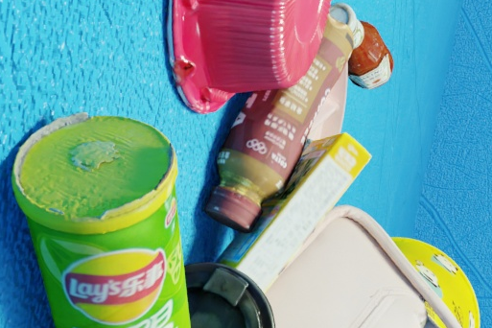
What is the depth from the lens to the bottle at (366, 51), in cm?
94.8
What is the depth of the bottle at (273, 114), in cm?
66.9
